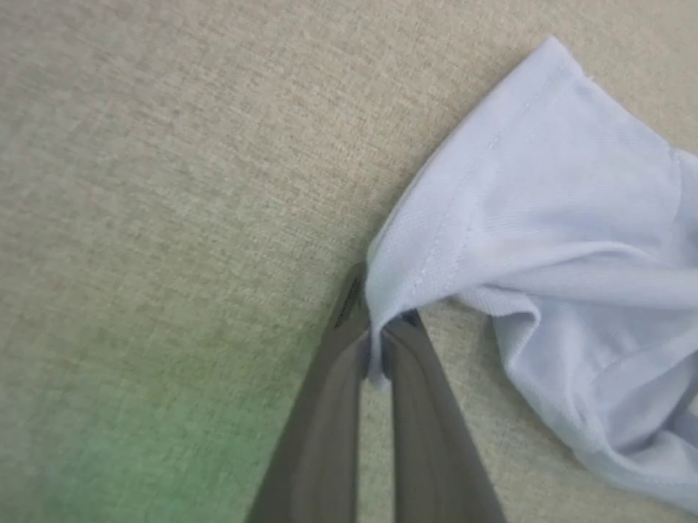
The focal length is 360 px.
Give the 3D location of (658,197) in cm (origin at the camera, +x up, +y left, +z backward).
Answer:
(2.5, -11.9, -12.8)

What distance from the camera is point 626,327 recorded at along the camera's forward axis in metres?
0.120

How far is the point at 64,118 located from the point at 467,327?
0.123 metres

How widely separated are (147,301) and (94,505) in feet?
0.163

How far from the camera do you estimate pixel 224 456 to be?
3.61 inches

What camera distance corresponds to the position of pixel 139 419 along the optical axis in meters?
0.087

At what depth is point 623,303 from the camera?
0.115 m

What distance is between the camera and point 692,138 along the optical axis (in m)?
0.151

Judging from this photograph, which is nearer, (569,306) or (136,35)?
(136,35)

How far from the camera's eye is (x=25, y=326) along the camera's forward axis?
8.2 cm

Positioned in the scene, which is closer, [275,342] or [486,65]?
[275,342]

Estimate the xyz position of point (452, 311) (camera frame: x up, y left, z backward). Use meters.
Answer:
(-0.016, -0.033, -0.112)

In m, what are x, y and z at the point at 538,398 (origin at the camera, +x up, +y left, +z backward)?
(-0.043, -0.059, -0.108)

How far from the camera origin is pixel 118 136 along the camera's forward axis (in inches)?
3.46

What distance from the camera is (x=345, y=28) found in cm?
10.8

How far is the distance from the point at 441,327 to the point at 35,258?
0.108 meters

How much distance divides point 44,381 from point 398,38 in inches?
5.42

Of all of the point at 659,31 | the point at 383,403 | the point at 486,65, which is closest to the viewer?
the point at 383,403

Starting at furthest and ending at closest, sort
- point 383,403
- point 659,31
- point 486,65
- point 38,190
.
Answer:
1. point 659,31
2. point 486,65
3. point 383,403
4. point 38,190

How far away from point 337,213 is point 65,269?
68 mm

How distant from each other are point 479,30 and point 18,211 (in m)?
0.150

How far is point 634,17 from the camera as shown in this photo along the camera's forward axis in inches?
5.99

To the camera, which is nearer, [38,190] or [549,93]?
[38,190]
